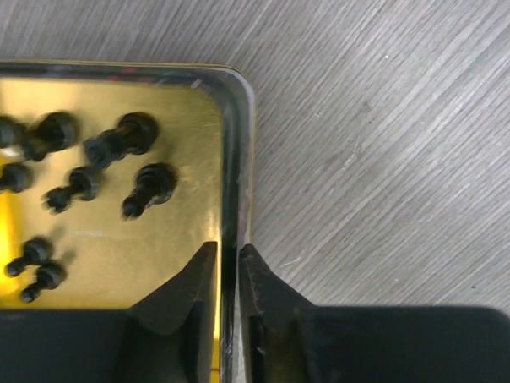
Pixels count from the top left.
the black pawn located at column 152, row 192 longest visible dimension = 2.7 cm
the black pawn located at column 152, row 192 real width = 1.6 cm
